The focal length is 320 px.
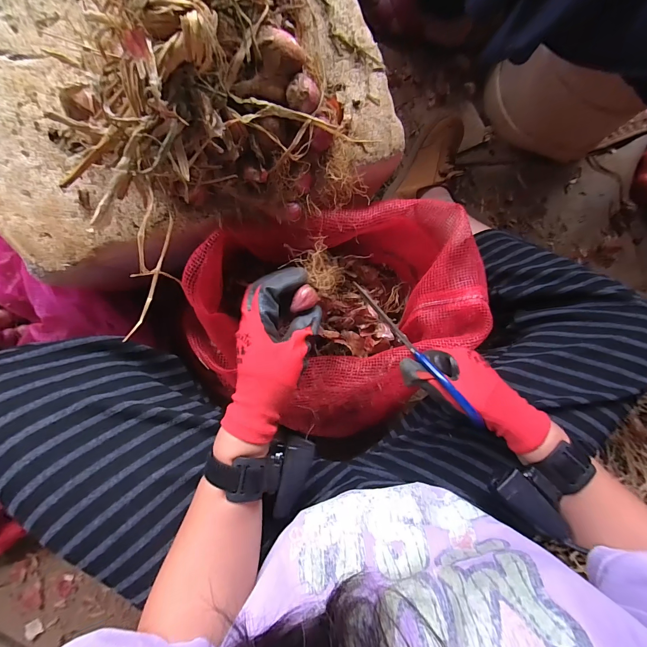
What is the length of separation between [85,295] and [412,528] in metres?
0.464

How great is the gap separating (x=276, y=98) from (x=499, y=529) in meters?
0.432

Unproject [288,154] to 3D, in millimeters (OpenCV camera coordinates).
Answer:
(-31, -156, 290)

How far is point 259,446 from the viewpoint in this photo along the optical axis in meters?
0.304

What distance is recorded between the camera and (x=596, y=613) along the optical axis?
0.638ft

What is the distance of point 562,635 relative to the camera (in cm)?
19.0

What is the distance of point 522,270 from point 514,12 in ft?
1.228

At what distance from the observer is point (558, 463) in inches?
11.80

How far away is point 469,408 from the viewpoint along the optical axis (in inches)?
12.47

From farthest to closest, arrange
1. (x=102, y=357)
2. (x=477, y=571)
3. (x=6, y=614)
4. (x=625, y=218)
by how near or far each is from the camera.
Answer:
(x=625, y=218)
(x=6, y=614)
(x=102, y=357)
(x=477, y=571)

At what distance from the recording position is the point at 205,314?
36.5 centimetres

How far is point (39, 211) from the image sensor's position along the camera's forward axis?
1.091ft

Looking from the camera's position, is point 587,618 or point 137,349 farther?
point 137,349

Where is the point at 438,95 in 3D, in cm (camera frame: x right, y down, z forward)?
(26.6, -52.5, 70.0)

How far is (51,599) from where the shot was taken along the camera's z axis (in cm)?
61.8

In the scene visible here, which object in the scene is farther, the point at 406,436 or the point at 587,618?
the point at 406,436

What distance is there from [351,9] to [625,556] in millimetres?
606

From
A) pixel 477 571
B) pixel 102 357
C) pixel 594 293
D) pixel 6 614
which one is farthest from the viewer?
pixel 6 614

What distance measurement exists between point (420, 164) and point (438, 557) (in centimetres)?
62.7

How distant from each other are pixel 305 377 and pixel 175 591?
23.2cm

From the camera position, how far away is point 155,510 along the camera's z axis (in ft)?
1.048

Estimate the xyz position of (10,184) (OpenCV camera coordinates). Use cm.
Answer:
(-30.6, -13.8, 32.6)

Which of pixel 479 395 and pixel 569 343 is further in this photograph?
pixel 569 343
